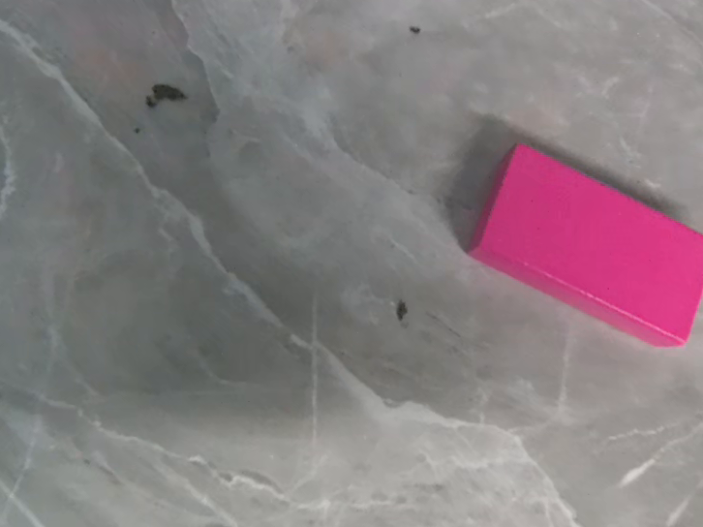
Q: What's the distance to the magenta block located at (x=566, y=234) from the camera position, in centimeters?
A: 16.8
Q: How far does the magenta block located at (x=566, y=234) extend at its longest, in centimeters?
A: 6.1
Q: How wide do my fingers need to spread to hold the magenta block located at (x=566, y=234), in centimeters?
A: 3.0
